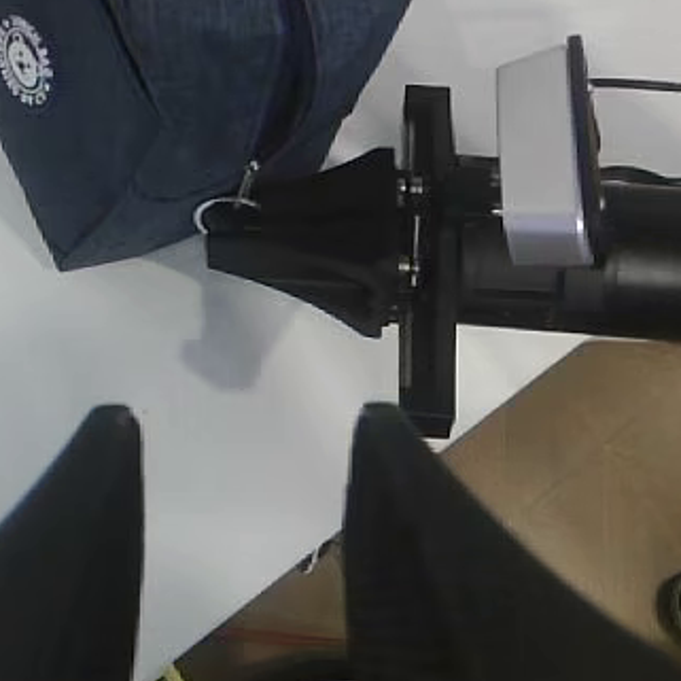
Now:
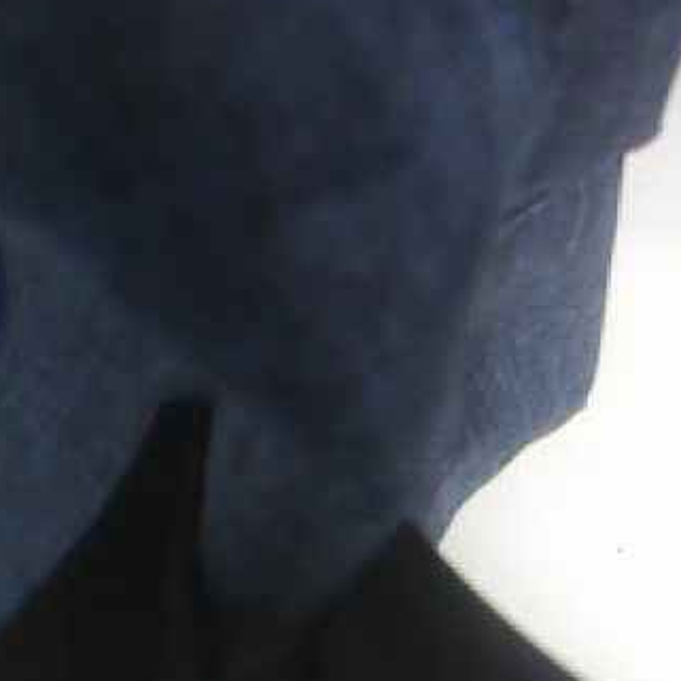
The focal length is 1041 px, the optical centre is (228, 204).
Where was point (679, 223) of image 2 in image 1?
hidden
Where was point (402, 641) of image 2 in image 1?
on the gripper
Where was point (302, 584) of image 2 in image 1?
on the gripper
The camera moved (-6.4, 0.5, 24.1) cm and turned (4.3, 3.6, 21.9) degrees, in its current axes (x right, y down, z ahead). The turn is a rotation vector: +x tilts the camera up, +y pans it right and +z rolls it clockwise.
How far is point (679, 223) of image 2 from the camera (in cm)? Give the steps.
In image 1: hidden, so can't triangulate
Depth by eye ≈ 26.9 cm
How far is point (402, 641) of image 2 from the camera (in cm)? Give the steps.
In image 1: it moves with the camera, so can't triangulate
Depth by eye ≈ 7.3 cm
